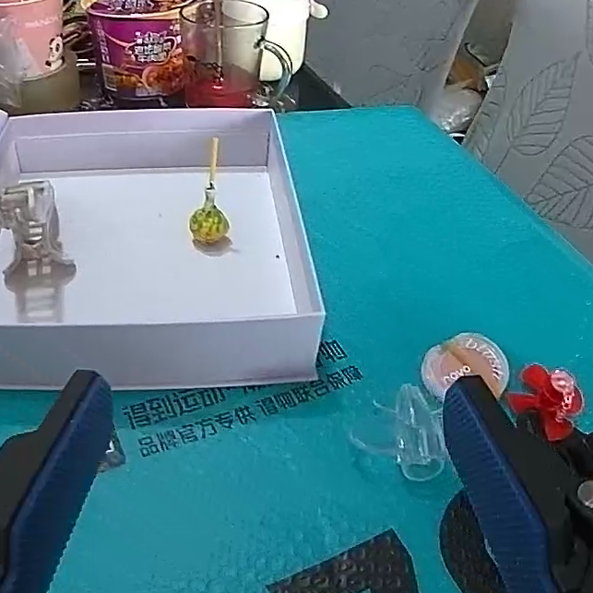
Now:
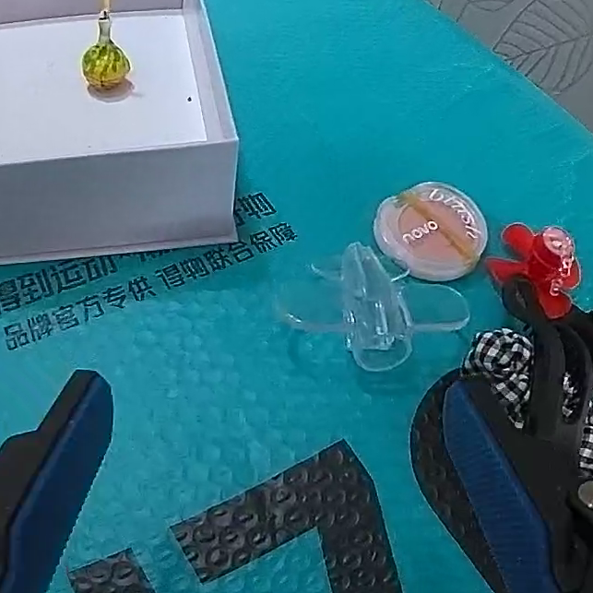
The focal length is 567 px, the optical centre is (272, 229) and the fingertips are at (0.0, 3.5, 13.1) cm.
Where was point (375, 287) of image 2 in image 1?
[420, 418]
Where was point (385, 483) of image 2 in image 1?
[420, 560]
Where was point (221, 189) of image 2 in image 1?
[307, 343]
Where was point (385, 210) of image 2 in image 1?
[430, 357]
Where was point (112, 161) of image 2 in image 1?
[225, 326]
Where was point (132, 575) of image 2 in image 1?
out of view
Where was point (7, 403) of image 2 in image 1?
[142, 498]
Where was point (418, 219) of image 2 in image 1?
[455, 364]
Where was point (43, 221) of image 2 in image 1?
[169, 364]
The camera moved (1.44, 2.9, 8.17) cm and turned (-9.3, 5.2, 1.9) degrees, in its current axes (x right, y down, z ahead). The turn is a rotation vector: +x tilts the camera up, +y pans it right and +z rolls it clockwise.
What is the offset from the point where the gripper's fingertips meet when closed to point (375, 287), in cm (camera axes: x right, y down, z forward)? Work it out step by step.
Same point in image 1: (420, 418)
Lens distortion: too large to triangulate
Depth ~ 22.6 cm
Right of the camera = (x - centre x) * depth / focal length = (375 - 272) * 22.6 / 567 = 4.1 cm
Down from the camera = (y - centre y) * depth / focal length = (287 - 229) * 22.6 / 567 = 2.3 cm
Offset = (right, down, depth) - fingertips = (4.1, 2.3, 22.6) - (0.0, 3.5, 13.1) = (4.1, -1.2, 9.5) cm
Between the fingers? no
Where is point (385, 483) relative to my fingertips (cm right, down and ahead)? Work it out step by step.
Same point in image 1: (420, 560)
Lens distortion: too large to triangulate
Depth ~ 18.7 cm
Right of the camera ~ 4.1 cm
Down from the camera ~ 9.2 cm
Offset = (right, down, depth) - fingertips = (4.1, 9.2, 18.7) - (0.0, 3.5, 13.1) = (4.1, 5.7, 5.6) cm
Between the fingers? no
